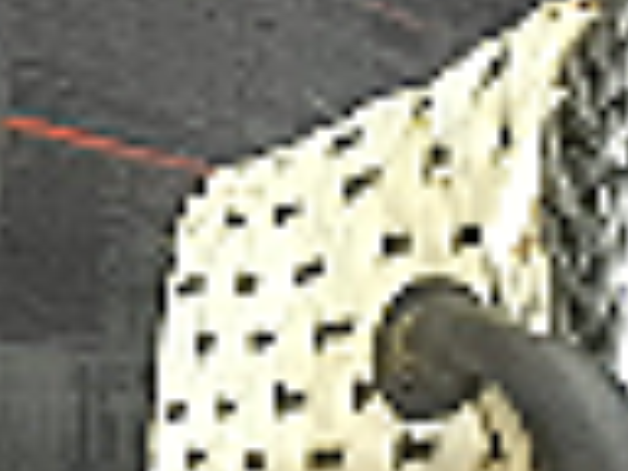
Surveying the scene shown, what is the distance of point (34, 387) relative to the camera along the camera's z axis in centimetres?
94.6

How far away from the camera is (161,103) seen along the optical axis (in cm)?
111.8

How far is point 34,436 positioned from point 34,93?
36.9cm

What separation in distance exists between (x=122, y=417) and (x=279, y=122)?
0.453m

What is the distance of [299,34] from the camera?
128.4cm

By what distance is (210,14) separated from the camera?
118.9cm

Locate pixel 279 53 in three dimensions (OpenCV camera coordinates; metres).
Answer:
(-0.042, -0.247, 1.252)

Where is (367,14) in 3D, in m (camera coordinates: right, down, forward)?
(0.087, -0.335, 1.382)

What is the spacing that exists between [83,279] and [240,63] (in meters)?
0.373

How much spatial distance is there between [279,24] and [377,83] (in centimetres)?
18.6

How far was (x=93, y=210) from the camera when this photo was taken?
1032mm

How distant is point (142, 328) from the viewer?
1.037 m

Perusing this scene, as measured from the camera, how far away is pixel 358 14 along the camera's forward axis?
1.360 metres

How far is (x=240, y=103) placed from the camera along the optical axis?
46.99 inches

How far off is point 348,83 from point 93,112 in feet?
1.352

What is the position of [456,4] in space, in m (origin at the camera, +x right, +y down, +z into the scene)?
(0.247, -0.392, 1.524)

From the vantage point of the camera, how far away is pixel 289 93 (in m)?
1.253
